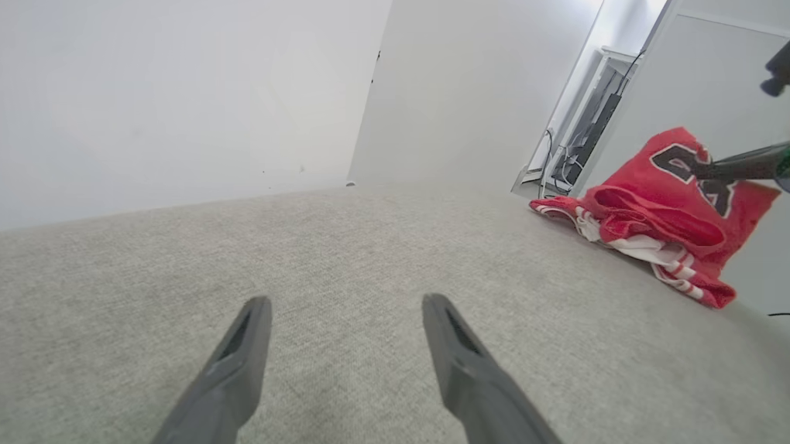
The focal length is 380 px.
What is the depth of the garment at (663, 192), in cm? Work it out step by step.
True size ≈ 11.8 cm
Endpoints: (629, 255), (694, 138)
Size in pixels = sqrt((694 - 629)^2 + (255 - 138)^2) = 134 px
Distance = focal length * true size / size in pixels = 380 * 11.8 / 134 = 33.5 cm
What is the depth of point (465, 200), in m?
0.377
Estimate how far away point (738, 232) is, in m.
0.302
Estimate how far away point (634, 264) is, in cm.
32.2
